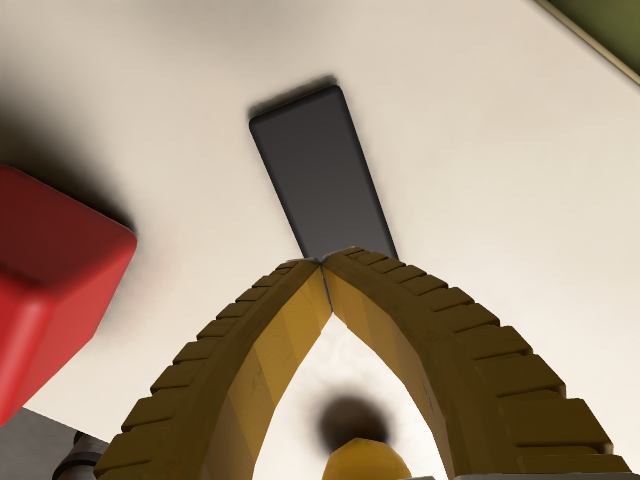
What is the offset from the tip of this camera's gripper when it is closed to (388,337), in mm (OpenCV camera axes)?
(18, 10, -54)

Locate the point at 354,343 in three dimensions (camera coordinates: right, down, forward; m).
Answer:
(0.035, 0.104, 0.367)

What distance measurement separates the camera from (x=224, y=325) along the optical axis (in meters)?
0.12

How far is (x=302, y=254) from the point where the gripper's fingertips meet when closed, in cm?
16.1

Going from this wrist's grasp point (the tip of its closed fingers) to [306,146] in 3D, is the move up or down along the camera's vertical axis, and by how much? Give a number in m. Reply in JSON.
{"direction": "up", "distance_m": 0.094}

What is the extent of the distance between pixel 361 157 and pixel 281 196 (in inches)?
2.88

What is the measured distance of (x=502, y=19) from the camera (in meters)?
0.28

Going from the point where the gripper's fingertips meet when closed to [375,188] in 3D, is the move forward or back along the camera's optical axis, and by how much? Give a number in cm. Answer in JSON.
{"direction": "forward", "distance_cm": 15.2}

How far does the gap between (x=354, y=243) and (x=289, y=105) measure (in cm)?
12.5

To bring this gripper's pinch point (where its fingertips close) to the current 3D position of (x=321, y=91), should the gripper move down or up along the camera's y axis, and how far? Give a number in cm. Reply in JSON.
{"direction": "up", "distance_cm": 13.4}

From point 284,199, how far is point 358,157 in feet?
0.23

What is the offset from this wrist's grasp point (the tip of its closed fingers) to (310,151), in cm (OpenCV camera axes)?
(-1.1, -9.1, 12.7)

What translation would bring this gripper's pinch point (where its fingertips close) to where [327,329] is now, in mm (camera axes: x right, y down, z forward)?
(4, 69, 195)

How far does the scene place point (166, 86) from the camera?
0.956 ft

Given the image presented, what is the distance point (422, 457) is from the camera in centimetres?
41.5

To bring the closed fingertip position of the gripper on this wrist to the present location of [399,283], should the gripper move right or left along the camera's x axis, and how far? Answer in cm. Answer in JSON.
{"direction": "right", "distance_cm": 2.3}

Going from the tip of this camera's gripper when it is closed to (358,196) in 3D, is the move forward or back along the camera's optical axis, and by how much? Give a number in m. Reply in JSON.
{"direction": "forward", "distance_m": 0.139}

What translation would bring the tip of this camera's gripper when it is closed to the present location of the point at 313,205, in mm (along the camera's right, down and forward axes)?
(-9, -49, 140)

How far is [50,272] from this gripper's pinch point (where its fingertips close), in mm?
176

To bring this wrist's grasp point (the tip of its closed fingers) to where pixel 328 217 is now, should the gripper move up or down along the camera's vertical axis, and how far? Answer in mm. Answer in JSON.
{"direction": "up", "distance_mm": 39}
